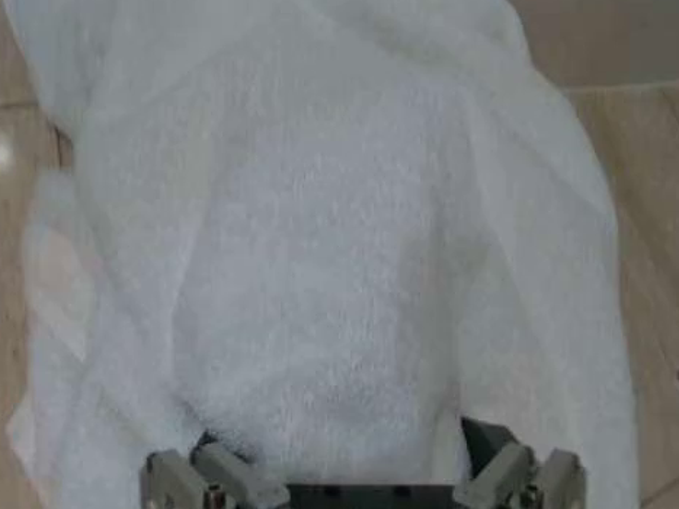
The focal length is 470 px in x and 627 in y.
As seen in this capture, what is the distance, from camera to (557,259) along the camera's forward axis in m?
0.232

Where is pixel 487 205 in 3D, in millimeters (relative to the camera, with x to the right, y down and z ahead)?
(70, -17, 225)

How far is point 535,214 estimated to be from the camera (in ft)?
0.768

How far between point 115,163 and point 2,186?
0.145 m

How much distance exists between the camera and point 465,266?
217 millimetres

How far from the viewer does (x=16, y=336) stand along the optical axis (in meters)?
0.276

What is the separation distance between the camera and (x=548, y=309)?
0.732ft

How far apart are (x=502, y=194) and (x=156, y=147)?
0.162m

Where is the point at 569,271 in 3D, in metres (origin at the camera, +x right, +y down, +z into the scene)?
(0.113, 0.006, 0.232)

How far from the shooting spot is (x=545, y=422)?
0.686 ft

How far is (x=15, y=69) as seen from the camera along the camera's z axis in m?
0.328

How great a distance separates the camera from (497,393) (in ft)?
0.687
